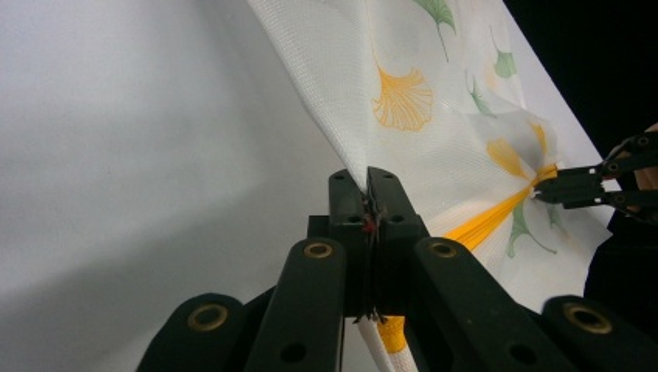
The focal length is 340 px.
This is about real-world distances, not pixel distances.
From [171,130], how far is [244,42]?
0.066 m

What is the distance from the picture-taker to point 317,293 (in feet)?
0.200

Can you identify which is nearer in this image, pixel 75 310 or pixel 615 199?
pixel 75 310

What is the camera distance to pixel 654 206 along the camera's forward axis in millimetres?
213

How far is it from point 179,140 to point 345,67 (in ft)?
0.230

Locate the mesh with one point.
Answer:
[388,93]

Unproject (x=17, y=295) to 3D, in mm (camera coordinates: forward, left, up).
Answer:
(87, 80, -29)

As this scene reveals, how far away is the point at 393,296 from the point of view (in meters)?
0.084

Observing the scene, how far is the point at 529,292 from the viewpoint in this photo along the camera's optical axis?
244 mm

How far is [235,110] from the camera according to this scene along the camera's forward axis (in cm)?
15.1

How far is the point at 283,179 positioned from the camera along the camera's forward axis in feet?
0.498

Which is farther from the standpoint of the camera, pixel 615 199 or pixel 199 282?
pixel 615 199

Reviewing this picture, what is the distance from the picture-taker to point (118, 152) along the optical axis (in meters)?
0.115

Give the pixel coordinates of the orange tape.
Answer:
[480, 225]

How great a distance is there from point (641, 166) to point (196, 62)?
0.280 m

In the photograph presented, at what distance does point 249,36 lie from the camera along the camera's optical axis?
17.1 centimetres

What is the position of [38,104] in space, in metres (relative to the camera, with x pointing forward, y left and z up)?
(0.106, 0.092, 0.026)

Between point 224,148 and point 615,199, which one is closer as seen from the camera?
point 224,148

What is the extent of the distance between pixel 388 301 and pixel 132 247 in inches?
3.19
